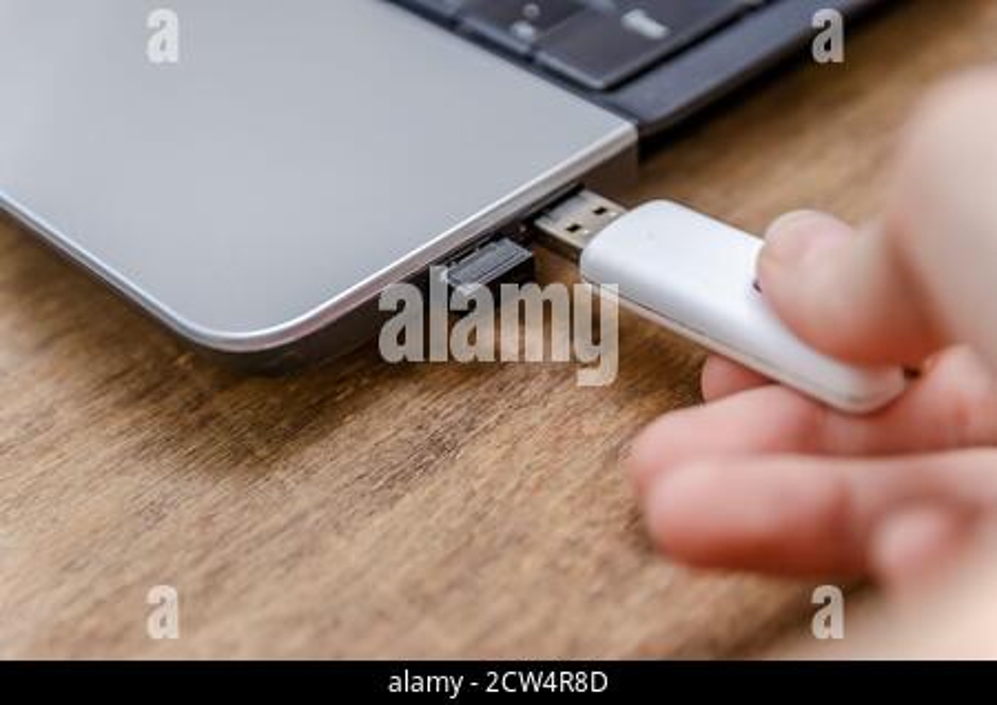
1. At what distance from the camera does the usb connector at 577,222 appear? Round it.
32 cm.
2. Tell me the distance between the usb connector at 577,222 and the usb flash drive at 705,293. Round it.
3 cm.
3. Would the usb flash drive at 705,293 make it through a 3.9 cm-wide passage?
Yep.
